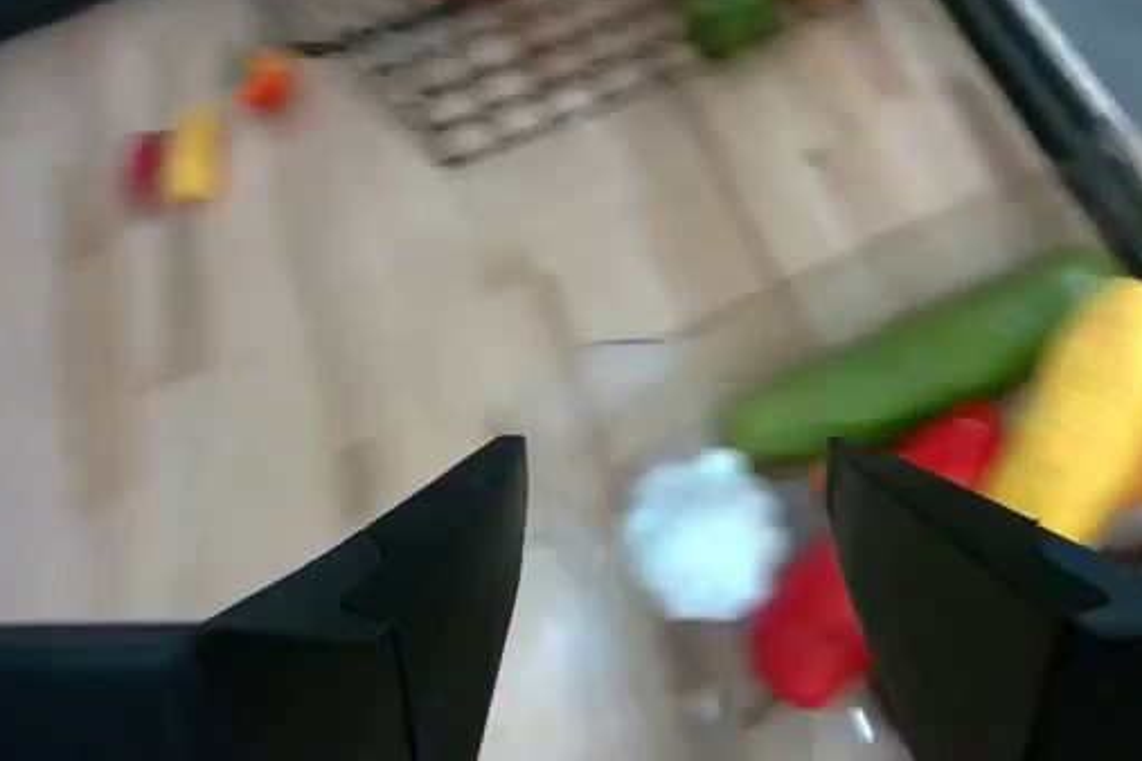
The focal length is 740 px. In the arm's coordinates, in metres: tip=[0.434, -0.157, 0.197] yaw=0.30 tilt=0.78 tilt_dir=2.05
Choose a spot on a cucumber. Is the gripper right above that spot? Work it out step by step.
Cucumber: at (951, 354)
Where the gripper would land: (733, 582)
Offset right in the image ≈ 0.082 m
Offset up in the image ≈ 0.076 m
Image right, in the arm's axes = (cos(yaw), sin(yaw)) = (cos(0.30), sin(0.30)) = (0.955, 0.296)
Image up, in the arm's axes = (-sin(yaw), cos(yaw)) = (-0.296, 0.955)
Move = offset right × image right + offset up × image up = 0.082 × (0.955, 0.296) + 0.076 × (-0.296, 0.955) = (0.056, 0.097) m
Goal = tip + move = (0.434, -0.157) + (0.056, 0.097) = (0.490, -0.060) m
Distance to move = √(0.056² + 0.097²) = 0.112 m
Lined up (within 0.02 m)? 0.112 ≥ 0.02, so no
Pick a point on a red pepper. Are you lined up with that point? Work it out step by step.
Red pepper: at (805, 636)
Where the gripper would land: (733, 582)
Offset right in the image ≈ 0.023 m
Offset up in the image ≈ -0.018 m
Image right, in the arm's axes = (cos(yaw), sin(yaw)) = (cos(0.30), sin(0.30)) = (0.955, 0.296)
Image up, in the arm's axes = (-sin(yaw), cos(yaw)) = (-0.296, 0.955)
Move = offset right × image right + offset up × image up = 0.023 × (0.955, 0.296) + (-0.018) × (-0.296, 0.955) = (0.027, -0.010) m
Goal = tip + move = (0.434, -0.157) + (0.027, -0.010) = (0.461, -0.167) m
Distance to move = √(0.027² + (-0.010)²) = 0.029 m
Lined up (within 0.02 m)? 0.029 ≥ 0.02, so no
